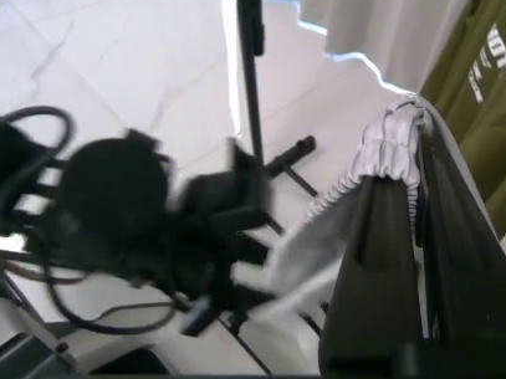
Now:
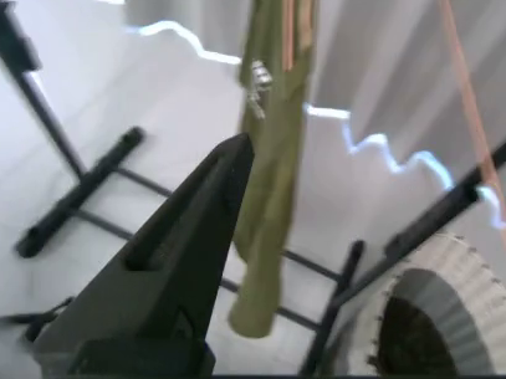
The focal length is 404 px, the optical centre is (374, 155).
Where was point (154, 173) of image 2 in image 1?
[315, 181]
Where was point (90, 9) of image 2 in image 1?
[299, 36]
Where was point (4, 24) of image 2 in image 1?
[253, 3]
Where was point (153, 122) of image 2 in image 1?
[325, 135]
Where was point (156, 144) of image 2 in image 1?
[322, 155]
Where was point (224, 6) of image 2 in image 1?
[413, 40]
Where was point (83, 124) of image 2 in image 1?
[270, 125]
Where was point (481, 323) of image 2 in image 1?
out of view
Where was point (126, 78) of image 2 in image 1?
[313, 95]
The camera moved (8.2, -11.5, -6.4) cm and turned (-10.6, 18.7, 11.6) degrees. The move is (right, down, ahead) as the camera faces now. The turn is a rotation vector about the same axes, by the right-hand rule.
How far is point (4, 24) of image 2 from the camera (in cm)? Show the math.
Match in image 1: (253, 3)
Lens distortion: too large to triangulate
Depth ≈ 60.0 cm
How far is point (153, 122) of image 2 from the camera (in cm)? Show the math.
Match in image 1: (325, 135)
Lens distortion: small
With the camera's turn undone = (325, 135) rotated by (10.6, -18.7, -11.6) degrees = (166, 79)
Parallax in y = 79 − 122 = -43 px
Pixels from centre = 79 − 155 = -76 px
Depth = (focal length × move down − pixels from centre × move ahead) / parallax = (404 × (-11.5) − (-76) × (-6.4)) / (-43) = (-4646 − 486.4) / (-43) = -5132.4 / (-43) = 119.4 cm
